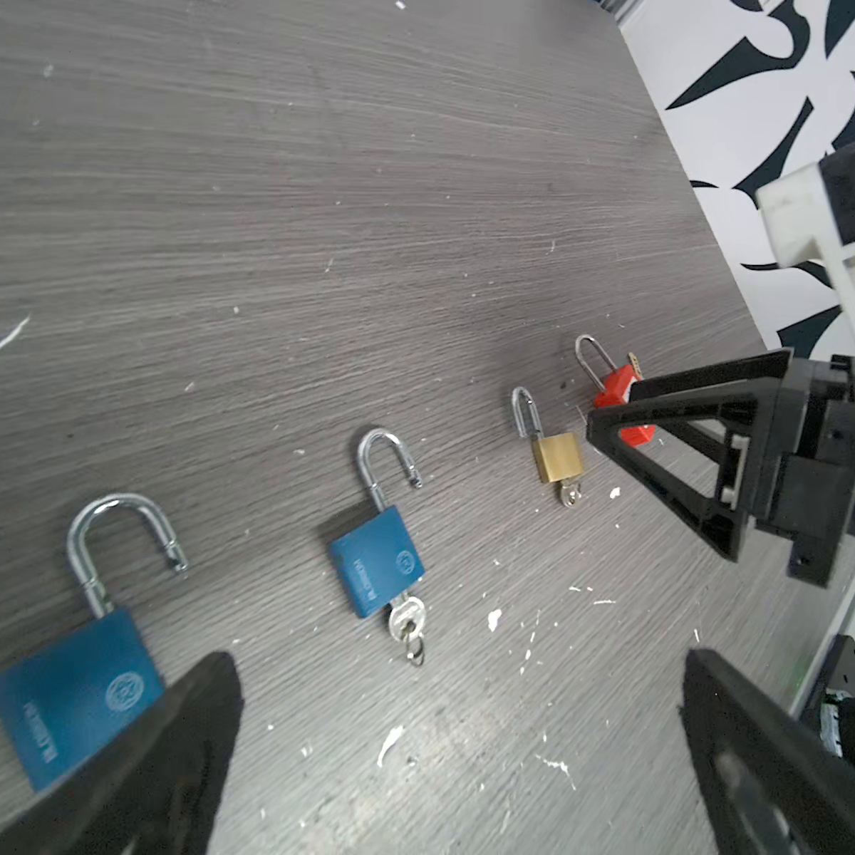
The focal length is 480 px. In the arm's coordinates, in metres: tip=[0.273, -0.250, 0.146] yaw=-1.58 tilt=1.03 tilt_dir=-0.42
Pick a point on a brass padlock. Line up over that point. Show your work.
Brass padlock: pixel (560, 461)
Where the gripper would land: (272, 668)
Gap right in the image: about 0.163 m
Gap up in the image: about 0.109 m
Image right, in the arm's axes = (cos(yaw), sin(yaw)) = (cos(-1.58), sin(-1.58)) = (-0.009, -1.000)
Image up, in the arm's axes = (-sin(yaw), cos(yaw)) = (1.000, -0.009)
Move = gap right * image right + gap up * image up = 0.163 * (-0.009, -1.000) + 0.109 * (1.000, -0.009) = (0.108, -0.164) m
Target = tip + move = (0.273, -0.250) + (0.108, -0.164) = (0.381, -0.414) m
Length of the move = sqrt(0.108^2 + (-0.164)^2) = 0.196 m
Already lined up (within 0.02 m)? 0.196 >= 0.02, so no
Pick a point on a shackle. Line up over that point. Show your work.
Shackle: pixel (122, 500)
Where the gripper would land: (272, 668)
Gap right in the image: about -0.064 m
Gap up in the image: about 0.053 m
Image right, in the arm's axes = (cos(yaw), sin(yaw)) = (cos(-1.58), sin(-1.58)) = (-0.009, -1.000)
Image up, in the arm's axes = (-sin(yaw), cos(yaw)) = (1.000, -0.009)
Move = gap right * image right + gap up * image up = -0.064 * (-0.009, -1.000) + 0.053 * (1.000, -0.009) = (0.054, 0.064) m
Target = tip + move = (0.273, -0.250) + (0.054, 0.064) = (0.327, -0.186) m
Length of the move = sqrt(0.054^2 + 0.064^2) = 0.084 m
Already lined up (within 0.02 m)? 0.084 >= 0.02, so no
